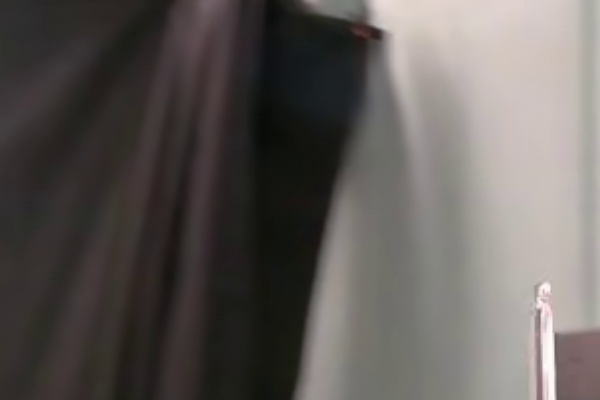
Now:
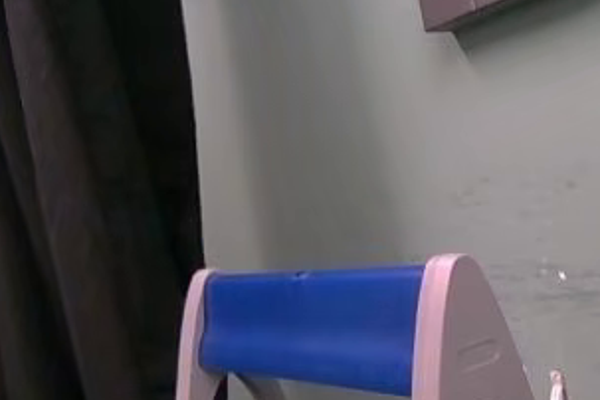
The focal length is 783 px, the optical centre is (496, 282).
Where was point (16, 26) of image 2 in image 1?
[179, 327]
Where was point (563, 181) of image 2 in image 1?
out of view
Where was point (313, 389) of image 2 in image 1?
out of view
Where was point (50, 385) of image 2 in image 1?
out of view
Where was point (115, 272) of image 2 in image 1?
out of view
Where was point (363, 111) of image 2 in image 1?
out of view
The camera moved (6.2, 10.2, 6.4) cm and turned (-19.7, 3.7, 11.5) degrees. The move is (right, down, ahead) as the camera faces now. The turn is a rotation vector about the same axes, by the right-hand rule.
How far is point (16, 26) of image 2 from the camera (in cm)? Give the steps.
Match in image 1: (179, 327)
Lens distortion: too large to triangulate
Depth by eye ≈ 87.2 cm
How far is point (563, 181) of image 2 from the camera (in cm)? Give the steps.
Match in image 1: out of view, so can't triangulate
Depth by eye ≈ 82.8 cm
